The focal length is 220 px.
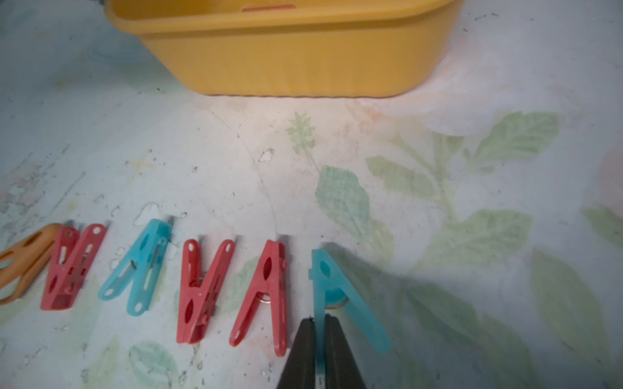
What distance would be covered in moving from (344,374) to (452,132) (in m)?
0.149

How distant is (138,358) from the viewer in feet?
0.434

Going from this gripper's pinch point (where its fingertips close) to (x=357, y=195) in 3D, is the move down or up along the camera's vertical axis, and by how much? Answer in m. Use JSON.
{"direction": "up", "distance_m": 0.055}

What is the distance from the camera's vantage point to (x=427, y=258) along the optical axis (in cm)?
12.3

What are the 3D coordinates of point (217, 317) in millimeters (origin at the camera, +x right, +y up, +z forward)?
(-59, -65, 132)

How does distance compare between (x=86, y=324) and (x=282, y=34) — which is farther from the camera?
(x=86, y=324)

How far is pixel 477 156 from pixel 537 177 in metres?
0.032

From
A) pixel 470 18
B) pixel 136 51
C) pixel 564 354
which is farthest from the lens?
pixel 136 51

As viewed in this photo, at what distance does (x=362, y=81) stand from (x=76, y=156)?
266 mm

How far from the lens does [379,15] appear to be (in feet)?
0.335

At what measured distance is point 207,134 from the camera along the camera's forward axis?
0.186 metres

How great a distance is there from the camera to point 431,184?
0.137 m

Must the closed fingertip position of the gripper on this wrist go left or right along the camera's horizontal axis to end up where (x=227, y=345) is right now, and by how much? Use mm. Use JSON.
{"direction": "left", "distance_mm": 51}

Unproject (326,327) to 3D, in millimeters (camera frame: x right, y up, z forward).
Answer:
(5, -46, 85)

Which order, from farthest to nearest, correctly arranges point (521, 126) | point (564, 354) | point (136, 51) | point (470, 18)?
point (136, 51) > point (470, 18) > point (521, 126) > point (564, 354)

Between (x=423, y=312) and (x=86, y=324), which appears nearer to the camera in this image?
(x=423, y=312)

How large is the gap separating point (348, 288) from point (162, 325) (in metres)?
0.118

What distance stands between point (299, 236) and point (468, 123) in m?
0.133

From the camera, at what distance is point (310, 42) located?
0.126 metres

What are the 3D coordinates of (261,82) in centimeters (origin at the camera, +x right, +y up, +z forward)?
(-4.0, 8.4, 16.4)

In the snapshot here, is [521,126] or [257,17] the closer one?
[257,17]

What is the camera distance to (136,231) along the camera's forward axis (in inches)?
6.48

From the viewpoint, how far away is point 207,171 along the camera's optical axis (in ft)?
0.565

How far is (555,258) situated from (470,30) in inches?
6.52

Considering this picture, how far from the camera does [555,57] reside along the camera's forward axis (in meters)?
0.153

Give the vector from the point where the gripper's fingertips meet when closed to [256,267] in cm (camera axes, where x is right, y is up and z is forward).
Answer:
(-3.4, 1.5, 3.0)

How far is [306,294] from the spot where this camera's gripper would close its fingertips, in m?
0.033
